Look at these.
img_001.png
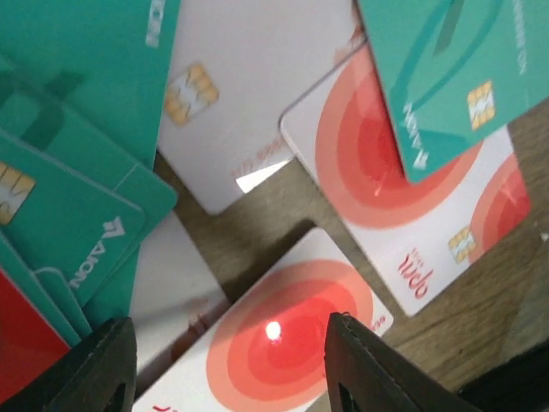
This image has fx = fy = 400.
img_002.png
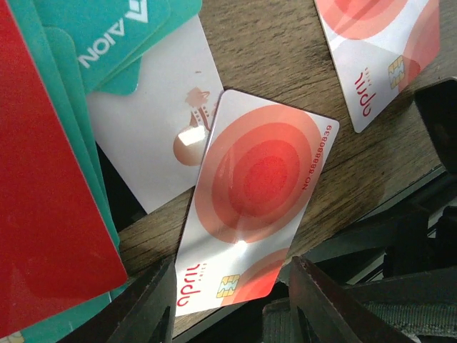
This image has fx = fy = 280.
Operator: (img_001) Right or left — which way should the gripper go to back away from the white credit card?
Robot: right
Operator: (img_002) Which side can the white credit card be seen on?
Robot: right
